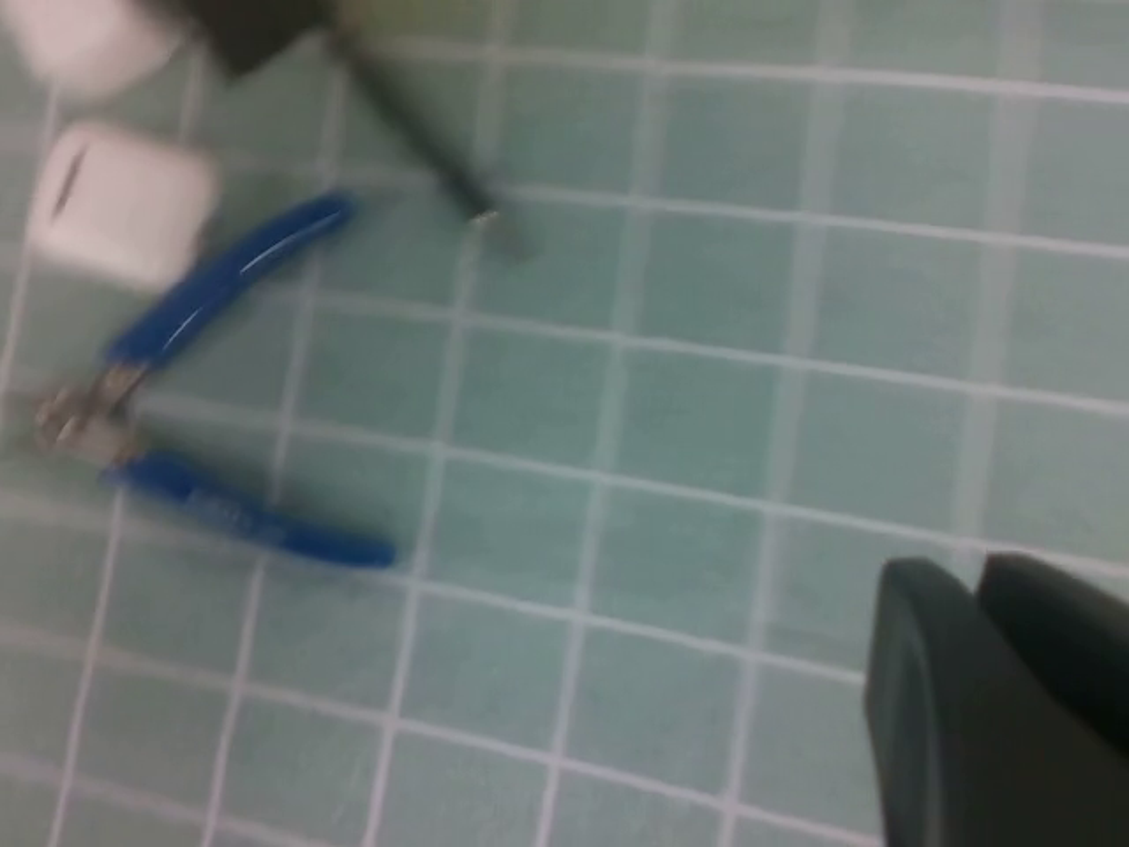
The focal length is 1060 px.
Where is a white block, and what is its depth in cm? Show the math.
Pixel: (124, 203)
Endpoints: (100, 275), (146, 136)
Span in pixels = sqrt((146 - 100)^2 + (275 - 136)^2) = 146 px
Physical span ≈ 4.5 cm
Depth = focal length * physical span / span in pixels = 1060 * 4.5 / 146 = 32.7 cm
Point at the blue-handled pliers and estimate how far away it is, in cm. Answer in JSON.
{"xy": [83, 422], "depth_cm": 32.4}
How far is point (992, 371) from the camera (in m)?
0.293
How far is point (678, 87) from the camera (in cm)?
31.5
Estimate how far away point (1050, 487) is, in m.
0.287
